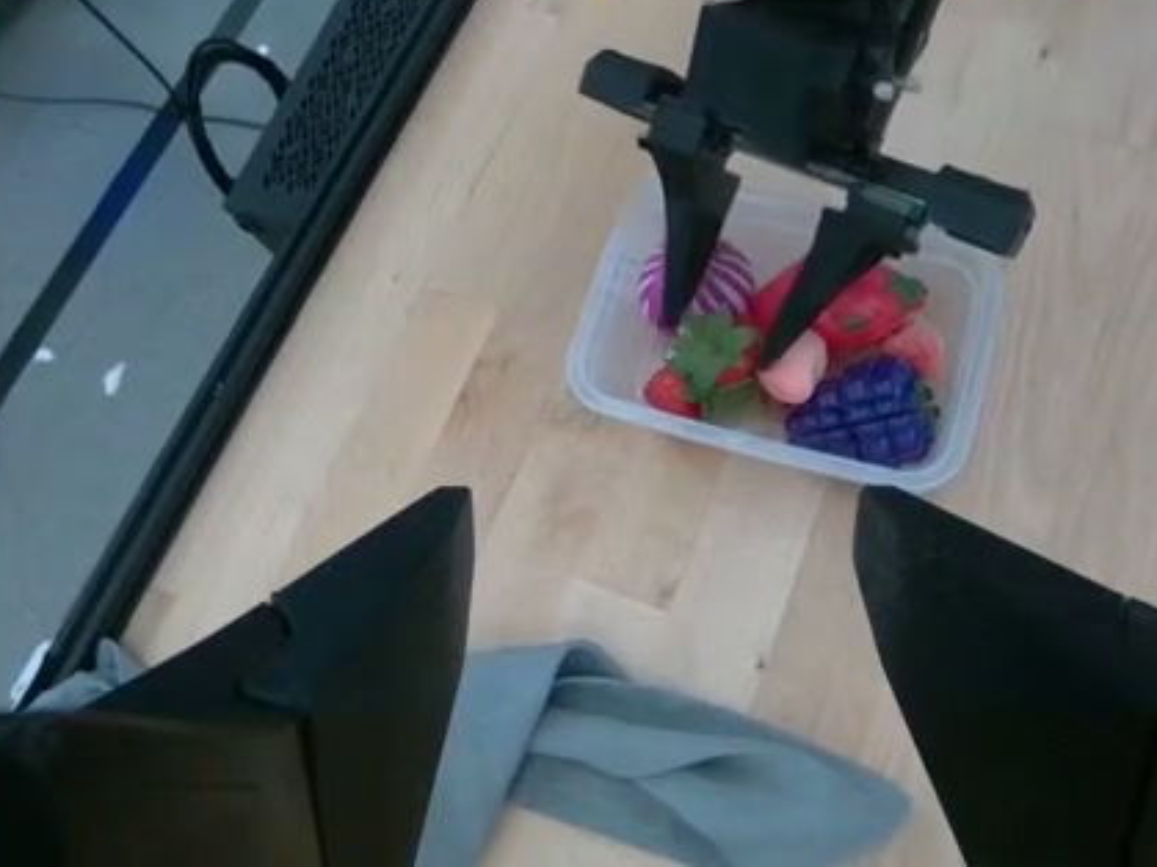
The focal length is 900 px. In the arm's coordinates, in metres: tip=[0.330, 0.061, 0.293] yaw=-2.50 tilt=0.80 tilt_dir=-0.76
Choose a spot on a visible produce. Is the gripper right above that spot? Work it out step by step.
Visible produce: at (868, 421)
Going straight down, the gripper lands at: (739, 719)
Error right in the image ≈ 0.062 m
Error up in the image ≈ 0.112 m
Image right, in the arm's axes = (cos(yaw), sin(yaw)) = (cos(-2.50), sin(-2.50)) = (-0.801, -0.598)
Image up, in the arm's axes = (-sin(yaw), cos(yaw)) = (0.598, -0.801)
Move = error right × image right + error up × image up = 0.062 × (-0.801, -0.598) + 0.112 × (0.598, -0.801) = (0.017, -0.127) m
Goal = tip + move = (0.330, 0.061) + (0.017, -0.127) = (0.347, -0.066) m
Length of the move = √(0.017² + (-0.127)²) = 0.128 m
Lined up (within 0.02 m)? 0.128 ≥ 0.02, so no
